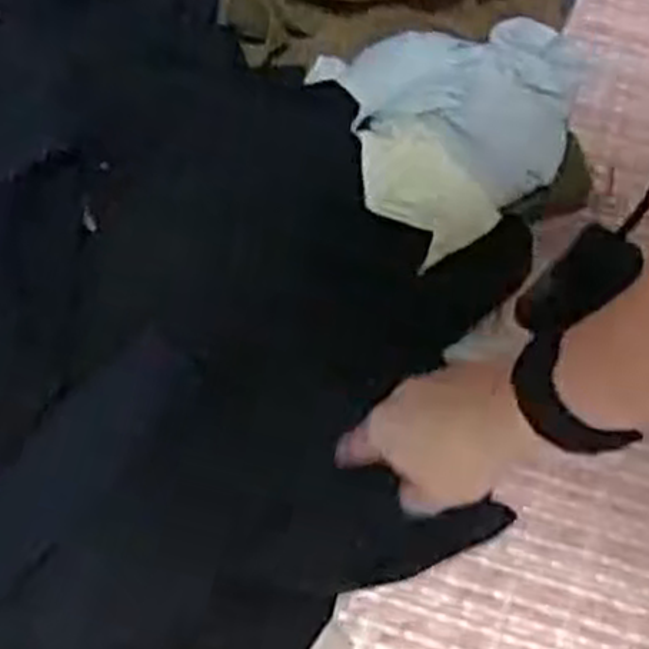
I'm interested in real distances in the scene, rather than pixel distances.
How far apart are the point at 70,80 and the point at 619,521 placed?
1.364 feet

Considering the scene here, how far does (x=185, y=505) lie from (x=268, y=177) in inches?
7.76

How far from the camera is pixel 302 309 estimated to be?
0.654m

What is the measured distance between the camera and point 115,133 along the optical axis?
2.096 ft

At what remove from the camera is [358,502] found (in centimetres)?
63.2

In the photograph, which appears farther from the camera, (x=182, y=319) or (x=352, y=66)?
(x=352, y=66)

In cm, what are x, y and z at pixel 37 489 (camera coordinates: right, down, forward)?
(-14.3, 8.2, 58.6)

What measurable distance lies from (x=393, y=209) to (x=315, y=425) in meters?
0.143

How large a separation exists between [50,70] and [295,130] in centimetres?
14.6

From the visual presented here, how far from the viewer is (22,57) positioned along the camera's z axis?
2.102ft

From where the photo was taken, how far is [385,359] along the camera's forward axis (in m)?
0.660

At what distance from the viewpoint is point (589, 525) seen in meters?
0.654

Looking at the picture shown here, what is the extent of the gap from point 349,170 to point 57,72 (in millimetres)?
180

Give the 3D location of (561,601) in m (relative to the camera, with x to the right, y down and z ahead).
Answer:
(0.140, 0.162, 0.642)

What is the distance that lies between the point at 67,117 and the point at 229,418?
7.60 inches

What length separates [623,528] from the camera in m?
0.651

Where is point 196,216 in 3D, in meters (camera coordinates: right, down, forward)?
(-0.073, -0.064, 0.644)

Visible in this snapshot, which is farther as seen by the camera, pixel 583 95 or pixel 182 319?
pixel 583 95

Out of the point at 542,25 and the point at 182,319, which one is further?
the point at 542,25

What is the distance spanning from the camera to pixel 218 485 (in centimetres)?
61.7

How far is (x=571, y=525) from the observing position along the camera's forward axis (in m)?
0.655
